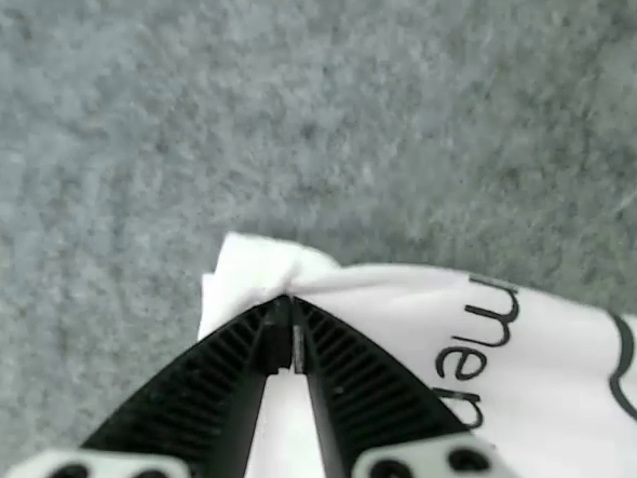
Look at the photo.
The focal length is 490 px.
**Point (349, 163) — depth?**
About 4.6 inches.

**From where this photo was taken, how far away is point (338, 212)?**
About 4.7 inches.

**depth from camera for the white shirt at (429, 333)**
About 5.0 inches.

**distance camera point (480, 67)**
About 4.5 inches.

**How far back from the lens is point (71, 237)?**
About 4.7 inches.

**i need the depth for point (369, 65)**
About 4.4 inches.

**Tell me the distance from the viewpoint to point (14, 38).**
About 4.2 inches.

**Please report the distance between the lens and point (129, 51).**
About 4.2 inches.

